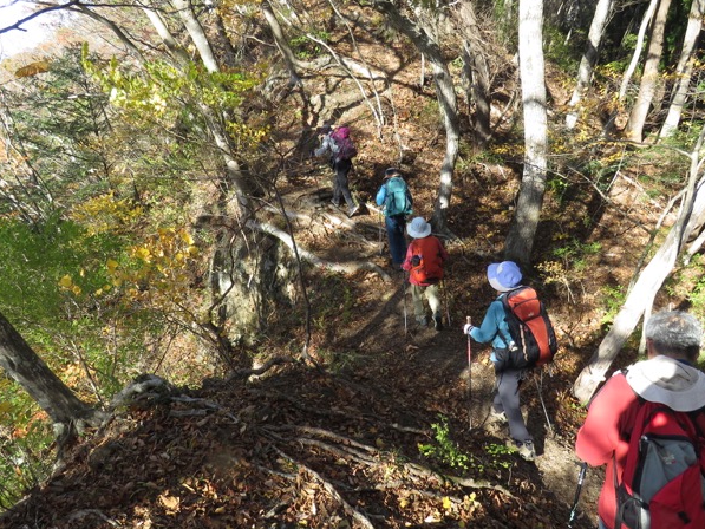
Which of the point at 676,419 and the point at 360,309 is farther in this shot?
the point at 360,309

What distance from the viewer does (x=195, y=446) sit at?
3.94m

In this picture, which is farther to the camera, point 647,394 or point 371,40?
point 371,40

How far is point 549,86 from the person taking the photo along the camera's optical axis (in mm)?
13181

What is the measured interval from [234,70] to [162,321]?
7.17m

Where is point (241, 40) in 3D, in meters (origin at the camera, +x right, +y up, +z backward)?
(-4.24, 8.55, -16.52)

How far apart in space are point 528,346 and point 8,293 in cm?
792

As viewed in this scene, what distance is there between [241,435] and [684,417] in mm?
3569

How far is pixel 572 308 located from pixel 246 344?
24.8 ft

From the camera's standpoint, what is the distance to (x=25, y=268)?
717 cm

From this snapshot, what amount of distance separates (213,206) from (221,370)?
20.4ft

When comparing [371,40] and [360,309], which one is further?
[371,40]

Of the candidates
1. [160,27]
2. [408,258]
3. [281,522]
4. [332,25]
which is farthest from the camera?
[332,25]

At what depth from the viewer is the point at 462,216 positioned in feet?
32.8

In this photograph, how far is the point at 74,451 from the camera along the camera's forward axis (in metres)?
4.12

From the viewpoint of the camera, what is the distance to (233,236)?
11.8 meters

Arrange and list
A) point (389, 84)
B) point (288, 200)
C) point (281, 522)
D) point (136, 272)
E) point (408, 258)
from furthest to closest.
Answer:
1. point (389, 84)
2. point (288, 200)
3. point (136, 272)
4. point (408, 258)
5. point (281, 522)

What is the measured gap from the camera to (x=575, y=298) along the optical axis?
8.17 metres

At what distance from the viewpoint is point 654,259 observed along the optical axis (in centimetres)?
538

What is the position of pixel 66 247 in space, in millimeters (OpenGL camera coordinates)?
(-5187, 298, -7760)

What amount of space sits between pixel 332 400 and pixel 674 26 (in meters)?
16.2

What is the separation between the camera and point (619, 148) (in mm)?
10588

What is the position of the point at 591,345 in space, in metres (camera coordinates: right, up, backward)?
(4.28, -1.46, -7.35)
